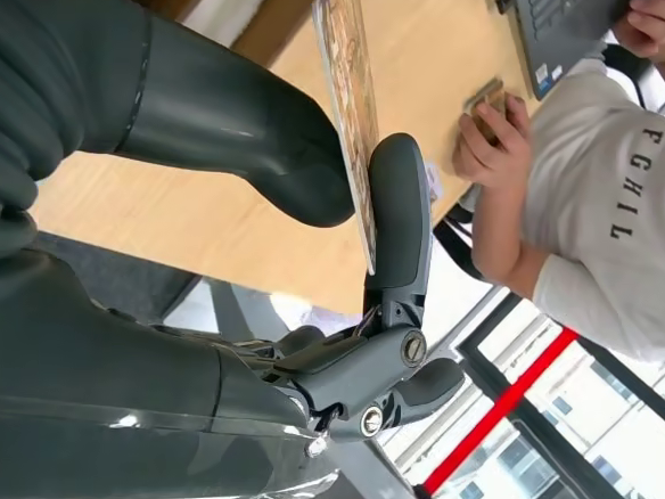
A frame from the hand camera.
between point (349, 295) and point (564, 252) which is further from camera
point (564, 252)
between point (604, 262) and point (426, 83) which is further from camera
point (604, 262)
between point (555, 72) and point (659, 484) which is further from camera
point (659, 484)
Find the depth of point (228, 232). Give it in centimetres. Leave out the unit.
46.6
